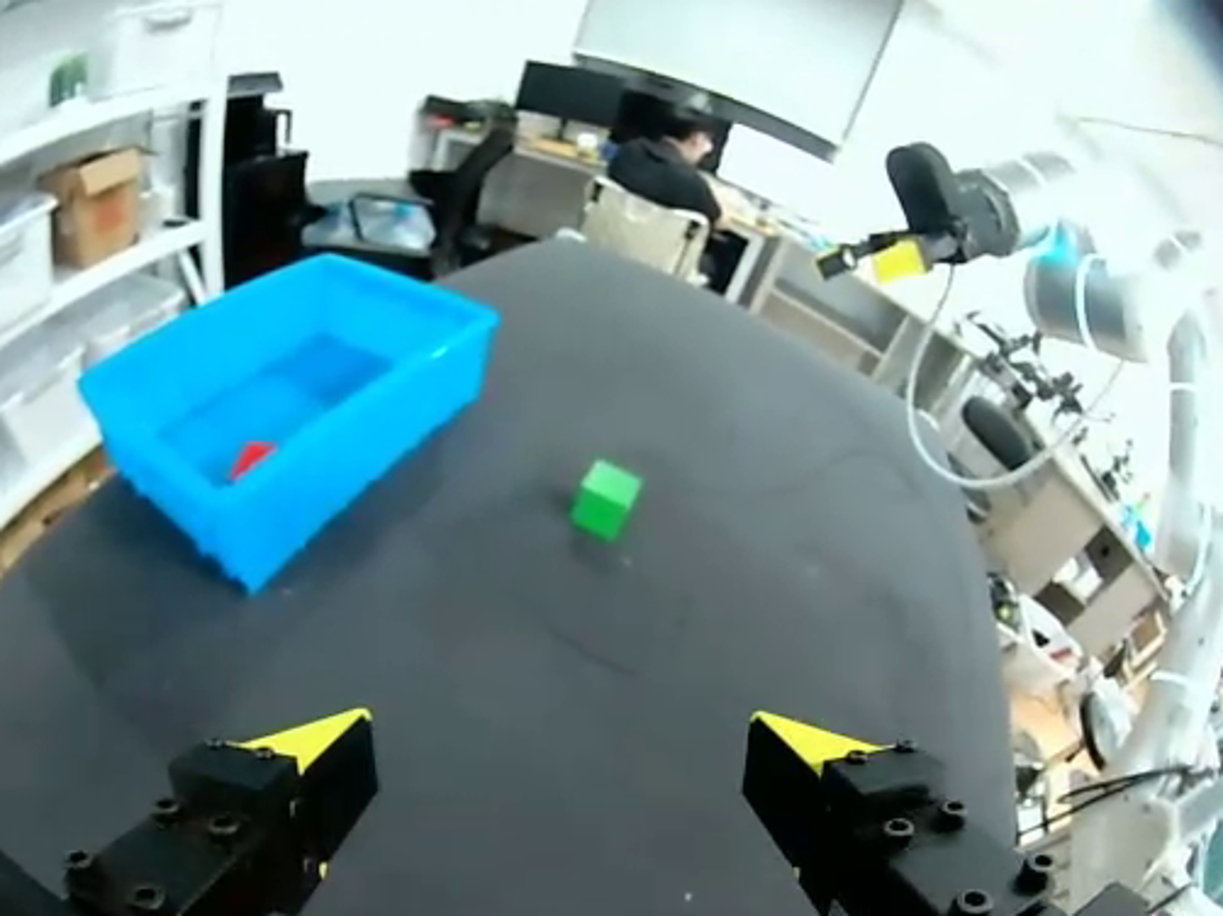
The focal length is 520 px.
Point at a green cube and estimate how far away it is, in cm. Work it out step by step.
Pixel: (605, 495)
Endpoints: (590, 533), (619, 468)
Apparent size = sqrt((619 - 590)^2 + (533 - 468)^2) = 71 px
Real size ≈ 4.2 cm
Depth = focal length * real size / apparent size = 520 * 4.2 / 71 = 30.8 cm
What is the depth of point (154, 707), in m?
0.165
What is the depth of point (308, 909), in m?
0.136
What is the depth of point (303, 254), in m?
1.431
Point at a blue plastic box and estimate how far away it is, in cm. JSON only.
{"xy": [334, 359], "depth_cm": 35.7}
